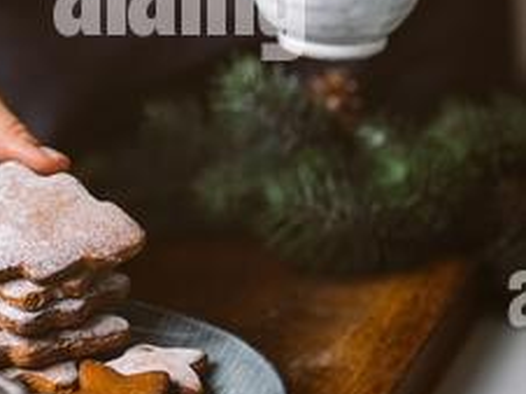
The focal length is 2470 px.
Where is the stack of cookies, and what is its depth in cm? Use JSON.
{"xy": [43, 278], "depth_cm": 102.6}
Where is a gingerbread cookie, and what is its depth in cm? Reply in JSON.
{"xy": [45, 227], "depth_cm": 104.4}
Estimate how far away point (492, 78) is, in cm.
140.1
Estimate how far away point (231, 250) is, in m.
1.247
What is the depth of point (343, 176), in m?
1.233
